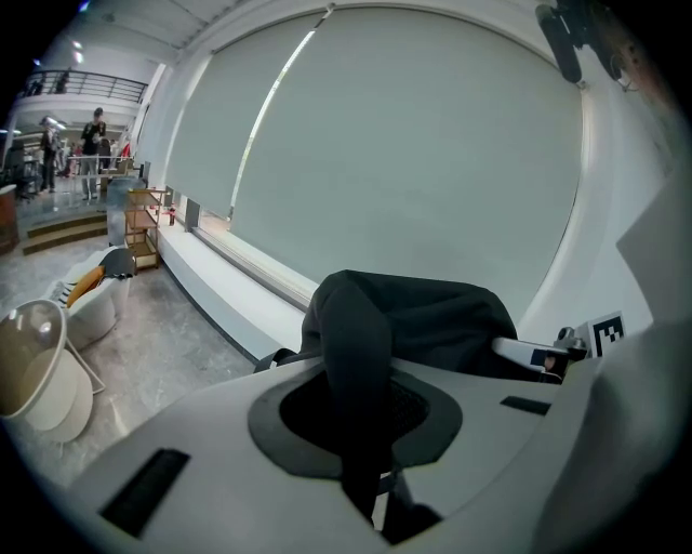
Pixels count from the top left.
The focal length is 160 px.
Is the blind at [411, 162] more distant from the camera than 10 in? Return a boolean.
True
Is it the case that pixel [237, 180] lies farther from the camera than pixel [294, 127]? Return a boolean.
True
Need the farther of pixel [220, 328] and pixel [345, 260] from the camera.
Pixel [220, 328].
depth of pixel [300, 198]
29.9 in.
